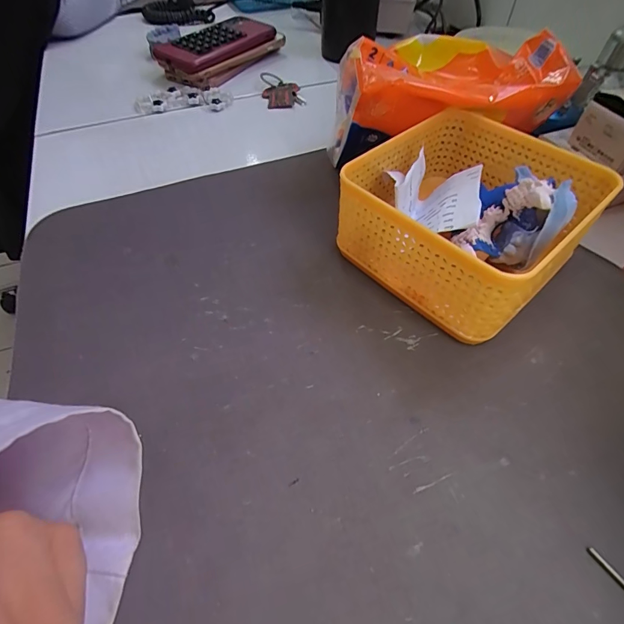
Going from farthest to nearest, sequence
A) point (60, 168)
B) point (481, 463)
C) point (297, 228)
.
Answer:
point (60, 168) → point (297, 228) → point (481, 463)

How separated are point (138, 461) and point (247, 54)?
0.490 metres

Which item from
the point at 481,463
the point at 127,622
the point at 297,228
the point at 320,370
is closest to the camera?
the point at 127,622

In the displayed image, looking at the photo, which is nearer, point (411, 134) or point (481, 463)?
point (481, 463)

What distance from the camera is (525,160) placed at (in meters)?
0.266

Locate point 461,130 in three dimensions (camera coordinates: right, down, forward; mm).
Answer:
(114, -139, 288)

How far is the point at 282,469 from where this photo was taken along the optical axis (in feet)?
0.631

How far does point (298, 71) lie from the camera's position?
1.784 feet

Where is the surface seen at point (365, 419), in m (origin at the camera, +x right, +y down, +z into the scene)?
(0.029, 0.059, 0.207)

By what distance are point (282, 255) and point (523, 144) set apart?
18.6cm

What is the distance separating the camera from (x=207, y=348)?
23.3 centimetres

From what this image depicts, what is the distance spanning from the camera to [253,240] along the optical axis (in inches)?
11.58

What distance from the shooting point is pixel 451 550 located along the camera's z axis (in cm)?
17.0

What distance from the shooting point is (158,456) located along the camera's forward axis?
0.195m

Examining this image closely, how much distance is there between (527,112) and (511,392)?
0.217m

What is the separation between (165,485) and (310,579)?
8.1cm

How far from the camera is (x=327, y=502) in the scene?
0.183m

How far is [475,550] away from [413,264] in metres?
0.148

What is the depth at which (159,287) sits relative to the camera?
0.267 metres

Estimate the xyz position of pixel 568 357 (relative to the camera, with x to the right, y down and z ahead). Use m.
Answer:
(0.155, 0.028, 0.227)

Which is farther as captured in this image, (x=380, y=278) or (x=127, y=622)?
(x=380, y=278)

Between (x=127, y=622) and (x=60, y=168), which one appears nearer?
(x=127, y=622)

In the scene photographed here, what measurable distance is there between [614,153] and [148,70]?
0.535 meters
